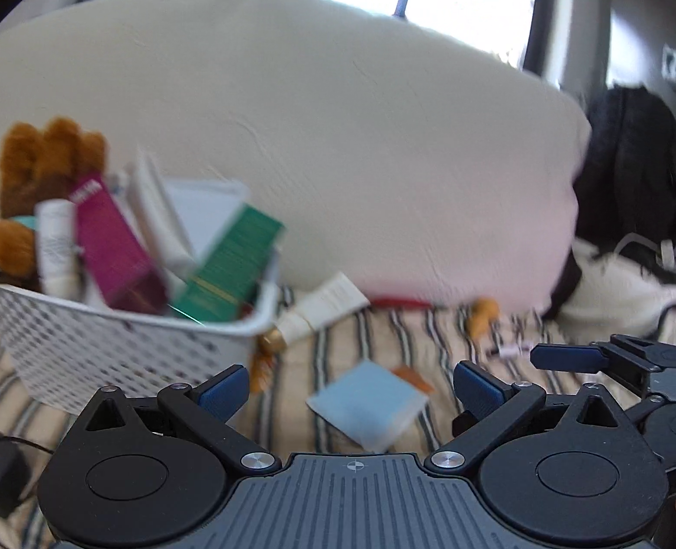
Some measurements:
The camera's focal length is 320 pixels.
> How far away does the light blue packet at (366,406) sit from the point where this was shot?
About 34 centimeters.
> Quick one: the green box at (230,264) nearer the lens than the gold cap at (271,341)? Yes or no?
yes
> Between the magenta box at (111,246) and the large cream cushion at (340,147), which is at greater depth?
The large cream cushion, it's more distant.
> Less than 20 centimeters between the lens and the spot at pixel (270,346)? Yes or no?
no
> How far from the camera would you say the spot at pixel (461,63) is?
The depth is 43 centimeters.
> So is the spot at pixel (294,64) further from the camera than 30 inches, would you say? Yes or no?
no
